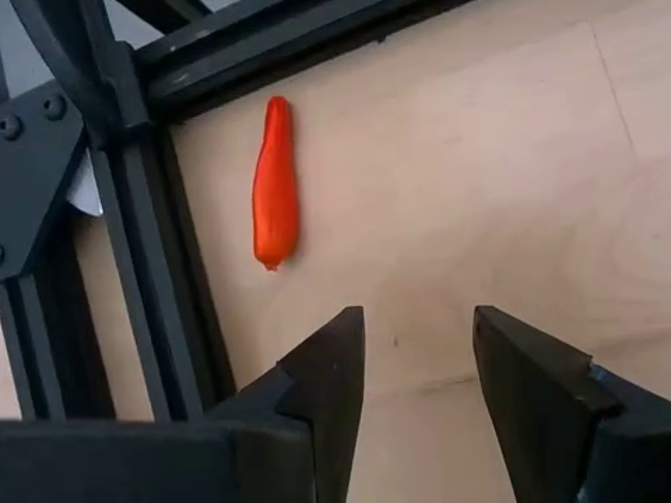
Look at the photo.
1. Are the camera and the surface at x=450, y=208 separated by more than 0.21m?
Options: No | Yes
No
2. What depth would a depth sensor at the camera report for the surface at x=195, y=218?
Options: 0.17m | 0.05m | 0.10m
0.17m
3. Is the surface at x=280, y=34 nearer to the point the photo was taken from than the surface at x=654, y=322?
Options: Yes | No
No
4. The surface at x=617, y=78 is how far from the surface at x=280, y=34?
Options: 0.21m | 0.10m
0.10m
